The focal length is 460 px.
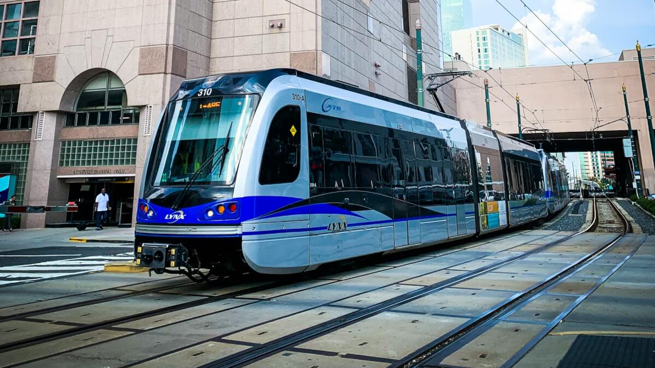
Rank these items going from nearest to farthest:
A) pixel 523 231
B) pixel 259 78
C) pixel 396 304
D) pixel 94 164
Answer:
pixel 396 304 → pixel 259 78 → pixel 523 231 → pixel 94 164

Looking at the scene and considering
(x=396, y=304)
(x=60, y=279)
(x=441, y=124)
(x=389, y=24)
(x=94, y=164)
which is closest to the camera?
(x=396, y=304)

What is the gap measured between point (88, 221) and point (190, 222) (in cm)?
2114

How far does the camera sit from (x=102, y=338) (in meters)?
4.66

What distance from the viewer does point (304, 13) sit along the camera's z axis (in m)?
25.0

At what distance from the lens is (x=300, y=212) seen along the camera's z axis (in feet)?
24.3

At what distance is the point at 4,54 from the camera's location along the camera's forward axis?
2744cm

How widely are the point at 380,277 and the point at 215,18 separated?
22.6 meters

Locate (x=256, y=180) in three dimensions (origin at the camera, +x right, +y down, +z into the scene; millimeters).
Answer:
(-1040, -56, 6742)

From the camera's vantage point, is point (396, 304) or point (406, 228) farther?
point (406, 228)

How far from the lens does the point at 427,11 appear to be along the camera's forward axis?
4722cm

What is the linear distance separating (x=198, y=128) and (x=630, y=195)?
57.9 meters

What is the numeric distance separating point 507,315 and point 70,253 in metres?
13.3

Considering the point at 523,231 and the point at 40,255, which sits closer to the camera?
the point at 40,255

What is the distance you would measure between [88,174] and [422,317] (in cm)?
2371

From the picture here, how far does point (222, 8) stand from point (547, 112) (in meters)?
40.3

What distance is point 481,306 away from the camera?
5.86 meters

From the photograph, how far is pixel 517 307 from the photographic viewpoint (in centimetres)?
583

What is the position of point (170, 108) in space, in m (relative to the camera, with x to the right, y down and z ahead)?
(-2.63, -1.27, 7.66)

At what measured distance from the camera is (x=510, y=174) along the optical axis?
57.2ft

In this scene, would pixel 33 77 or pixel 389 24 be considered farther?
pixel 389 24

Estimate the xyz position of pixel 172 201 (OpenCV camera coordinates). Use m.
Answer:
(-2.32, 0.27, 6.84)

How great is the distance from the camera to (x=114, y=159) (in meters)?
24.3
